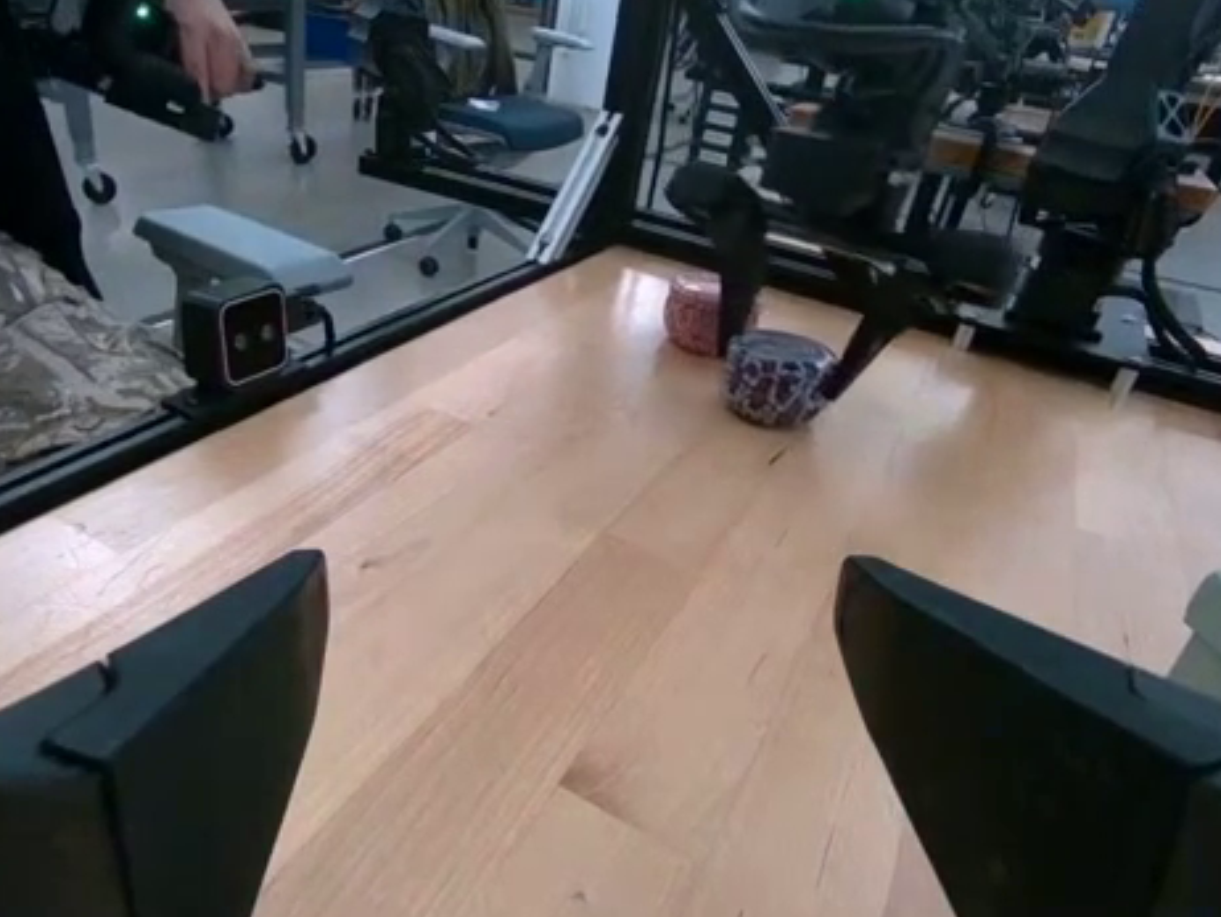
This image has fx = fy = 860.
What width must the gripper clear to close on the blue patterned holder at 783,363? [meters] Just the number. 0.05
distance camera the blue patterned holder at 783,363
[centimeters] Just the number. 47
